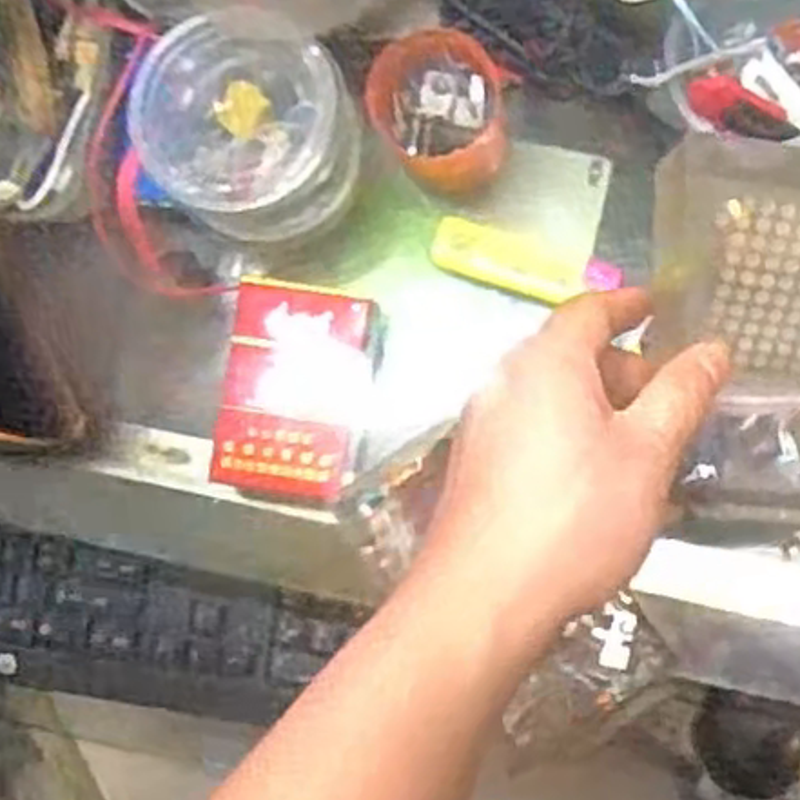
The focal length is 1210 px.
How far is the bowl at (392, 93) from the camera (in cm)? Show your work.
Endpoints: (448, 27), (448, 197)
Physical size ≈ 7.1 cm
Size in pixels = 197 − 27 = 170 px
Depth = focal length × physical size ÷ size in pixels = 1210 × 7.1 ÷ 170 = 50.5 cm
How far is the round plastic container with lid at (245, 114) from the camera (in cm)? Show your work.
Endpoints: (126, 128), (361, 128)
Physical size ≈ 9.1 cm
Size in pixels = 361 − 126 = 235 px
Depth = focal length × physical size ÷ size in pixels = 1210 × 9.1 ÷ 235 = 46.9 cm
